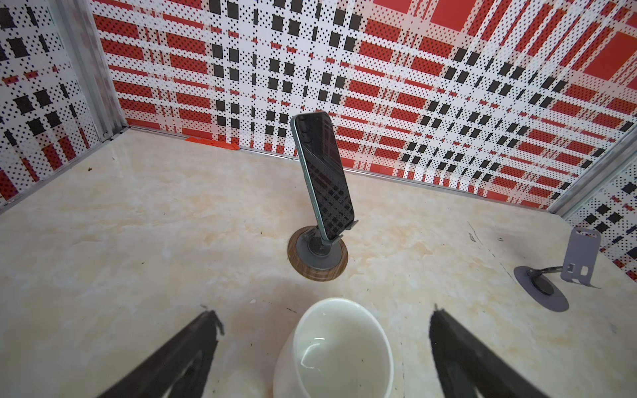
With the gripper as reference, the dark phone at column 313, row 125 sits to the left.
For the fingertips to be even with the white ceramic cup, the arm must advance 7 cm.
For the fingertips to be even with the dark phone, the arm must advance 21 cm.
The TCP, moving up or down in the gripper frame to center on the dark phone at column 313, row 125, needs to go 4 cm up.
